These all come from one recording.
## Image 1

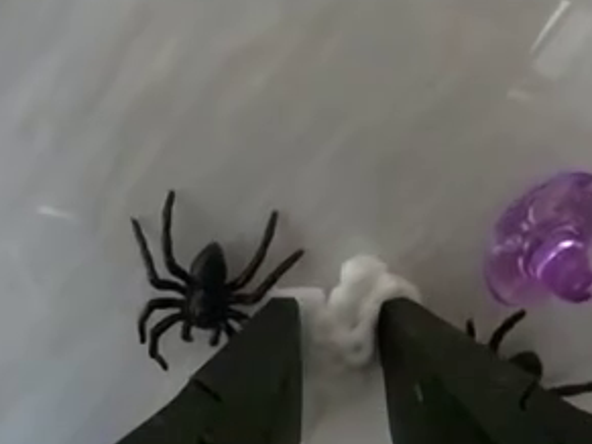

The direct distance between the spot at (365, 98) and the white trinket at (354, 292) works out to 0.030 m.
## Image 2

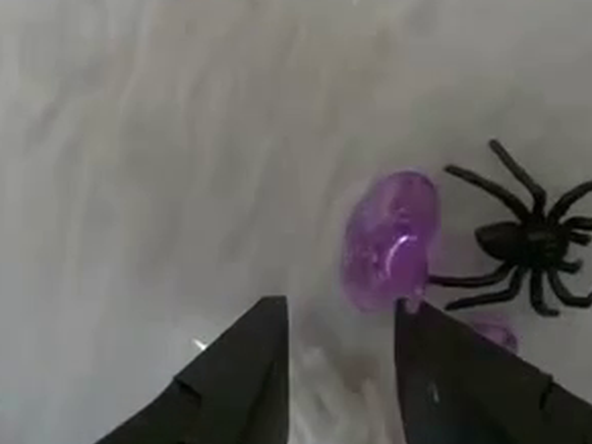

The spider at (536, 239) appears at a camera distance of 0.110 m.
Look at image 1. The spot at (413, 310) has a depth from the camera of 0.099 m.
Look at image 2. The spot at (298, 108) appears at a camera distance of 0.105 m.
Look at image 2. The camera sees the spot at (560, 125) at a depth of 0.110 m.
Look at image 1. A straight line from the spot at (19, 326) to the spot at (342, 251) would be 0.059 m long.
